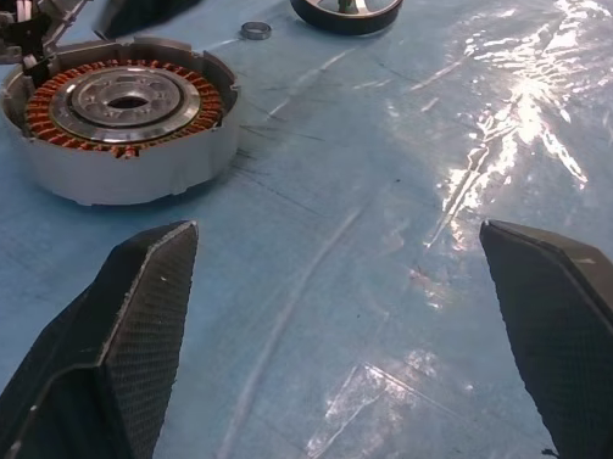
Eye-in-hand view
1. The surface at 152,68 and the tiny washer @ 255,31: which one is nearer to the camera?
surface at 152,68
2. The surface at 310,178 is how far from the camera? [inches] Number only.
8.6
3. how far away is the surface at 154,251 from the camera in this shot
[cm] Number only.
8.1
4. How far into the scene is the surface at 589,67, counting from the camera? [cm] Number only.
33.8
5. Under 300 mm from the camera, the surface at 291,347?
yes
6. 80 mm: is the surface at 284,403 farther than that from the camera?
yes
